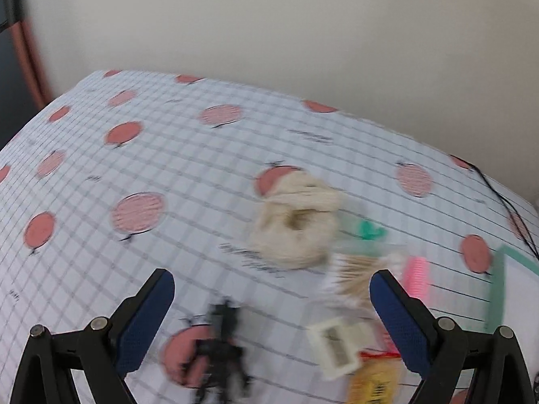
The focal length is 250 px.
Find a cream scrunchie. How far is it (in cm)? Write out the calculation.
Location: (295, 226)
Edge pixels: (263, 205), (333, 237)
Apparent span = √((333 - 263)² + (237 - 205)²) = 77 px
True span ≈ 7.6 cm
Depth = focal length · true span / apparent span = 250 · 7.6 / 77 = 24.7 cm
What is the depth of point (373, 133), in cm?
38.2
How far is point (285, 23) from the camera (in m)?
0.40
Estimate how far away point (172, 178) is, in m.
0.30
